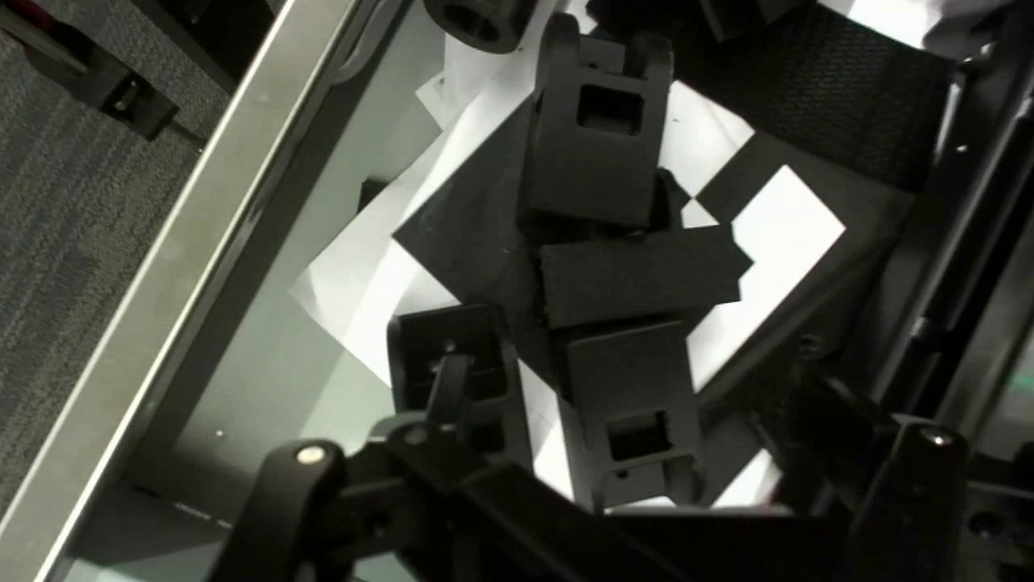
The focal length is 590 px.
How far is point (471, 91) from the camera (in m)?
0.25
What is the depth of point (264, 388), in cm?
24.0
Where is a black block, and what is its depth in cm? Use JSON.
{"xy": [669, 272], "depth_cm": 22.5}
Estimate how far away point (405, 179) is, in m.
0.24
